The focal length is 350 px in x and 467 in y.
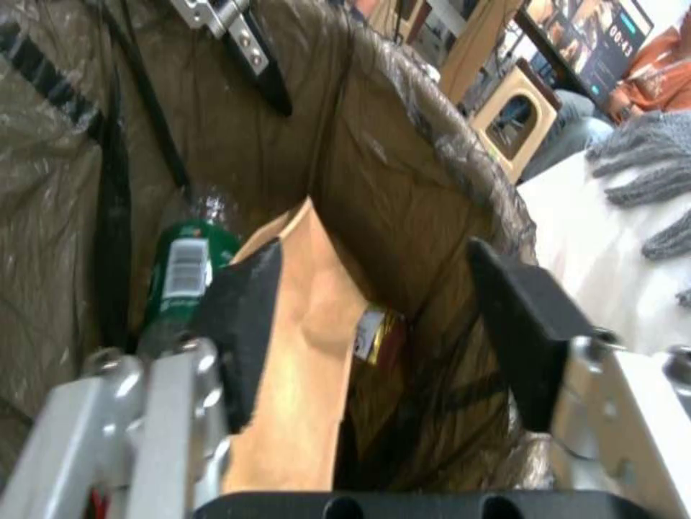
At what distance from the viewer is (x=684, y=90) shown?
1.554m

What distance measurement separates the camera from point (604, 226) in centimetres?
41.6

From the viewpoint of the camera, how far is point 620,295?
0.369 m

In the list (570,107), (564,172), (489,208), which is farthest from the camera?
(570,107)

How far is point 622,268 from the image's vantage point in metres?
0.379

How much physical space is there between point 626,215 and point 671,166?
2.22 inches

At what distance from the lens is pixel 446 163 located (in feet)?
0.620

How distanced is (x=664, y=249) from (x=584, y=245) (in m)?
0.080

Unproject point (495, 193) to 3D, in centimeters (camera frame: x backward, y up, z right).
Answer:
(-17.2, 2.5, 7.4)

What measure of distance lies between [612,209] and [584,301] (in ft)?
0.325

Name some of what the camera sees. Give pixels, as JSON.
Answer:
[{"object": "yellow wrapper", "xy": [380, 334]}, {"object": "green bottle", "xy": [180, 273]}]

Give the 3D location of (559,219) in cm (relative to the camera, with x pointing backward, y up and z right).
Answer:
(-46.2, 4.0, 28.6)

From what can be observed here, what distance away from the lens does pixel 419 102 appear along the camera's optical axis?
18.9 cm

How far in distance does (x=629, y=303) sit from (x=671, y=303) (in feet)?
0.109

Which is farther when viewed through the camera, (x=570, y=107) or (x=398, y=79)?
(x=570, y=107)

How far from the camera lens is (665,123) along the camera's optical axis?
41.5 cm

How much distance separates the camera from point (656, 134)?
416mm

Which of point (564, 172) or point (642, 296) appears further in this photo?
point (564, 172)
